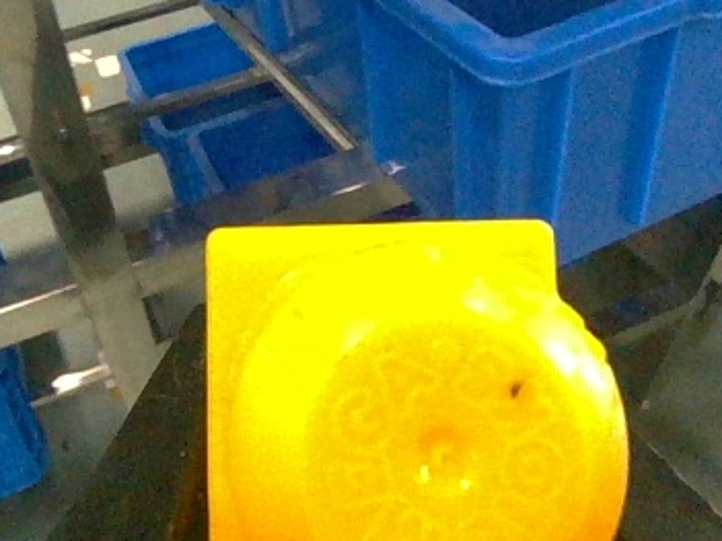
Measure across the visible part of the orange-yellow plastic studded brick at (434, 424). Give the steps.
Physical size ~ 3.5 cm
Edge pixels: (208, 424), (624, 424)
Size in the image = 624 - 208 = 416 px
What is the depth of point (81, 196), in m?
0.489
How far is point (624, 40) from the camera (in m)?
0.390
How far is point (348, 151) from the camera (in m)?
0.618
